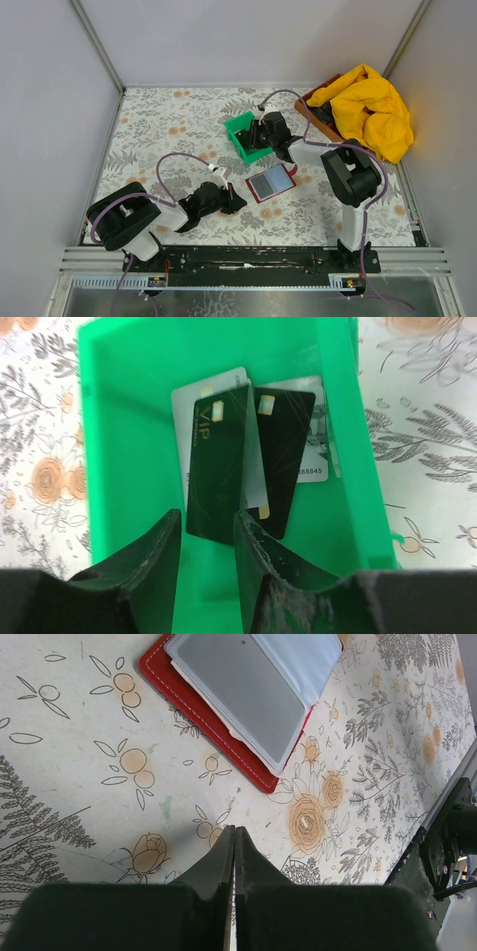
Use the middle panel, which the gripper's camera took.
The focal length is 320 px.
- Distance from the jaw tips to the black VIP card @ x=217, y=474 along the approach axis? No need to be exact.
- Approx. 0.04 meters.
